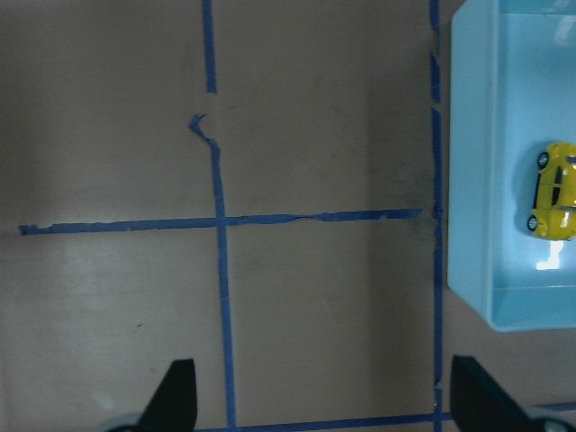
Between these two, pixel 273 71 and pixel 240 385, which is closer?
pixel 273 71

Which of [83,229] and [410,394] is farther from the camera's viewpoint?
[410,394]

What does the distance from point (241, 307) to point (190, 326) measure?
60 mm

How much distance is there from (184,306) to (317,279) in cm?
14.8

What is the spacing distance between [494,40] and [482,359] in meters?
0.35

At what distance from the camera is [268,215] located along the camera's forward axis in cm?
45.1

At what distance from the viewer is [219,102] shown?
435mm

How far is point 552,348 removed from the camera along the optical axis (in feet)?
1.61

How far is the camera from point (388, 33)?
0.44 meters

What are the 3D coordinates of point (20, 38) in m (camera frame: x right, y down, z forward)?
(-0.275, -0.176, 0.416)

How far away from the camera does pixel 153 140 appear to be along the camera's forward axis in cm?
43.5

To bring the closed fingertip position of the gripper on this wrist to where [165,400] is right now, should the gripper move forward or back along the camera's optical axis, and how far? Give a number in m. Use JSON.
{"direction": "back", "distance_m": 0.042}

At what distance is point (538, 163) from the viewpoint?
1.500ft

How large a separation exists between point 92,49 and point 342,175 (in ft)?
0.95

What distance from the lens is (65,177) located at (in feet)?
1.42

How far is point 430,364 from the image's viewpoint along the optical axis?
483 millimetres

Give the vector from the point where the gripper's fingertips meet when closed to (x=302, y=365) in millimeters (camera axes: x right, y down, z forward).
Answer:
(0, 113, 313)

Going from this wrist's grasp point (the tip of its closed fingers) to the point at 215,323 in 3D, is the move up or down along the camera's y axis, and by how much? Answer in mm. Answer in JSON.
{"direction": "down", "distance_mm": 62}

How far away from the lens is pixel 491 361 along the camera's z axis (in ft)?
1.60

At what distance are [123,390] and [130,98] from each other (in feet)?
1.04

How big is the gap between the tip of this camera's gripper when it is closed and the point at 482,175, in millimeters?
284

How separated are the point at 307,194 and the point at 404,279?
0.15 m

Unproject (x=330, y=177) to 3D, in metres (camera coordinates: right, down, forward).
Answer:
(0.040, -0.039, 0.451)

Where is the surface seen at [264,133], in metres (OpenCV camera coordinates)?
(-0.031, -0.085, 0.441)
